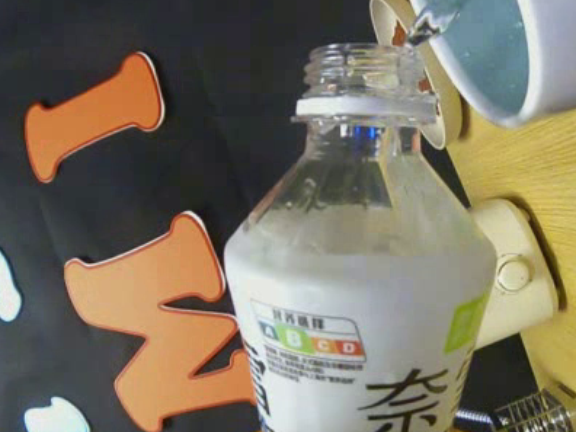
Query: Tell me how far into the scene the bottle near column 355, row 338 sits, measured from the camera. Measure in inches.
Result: 3.1 in
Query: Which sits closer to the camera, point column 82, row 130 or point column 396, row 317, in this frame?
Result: point column 396, row 317
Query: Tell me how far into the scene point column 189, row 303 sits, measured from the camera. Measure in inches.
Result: 26.0 in
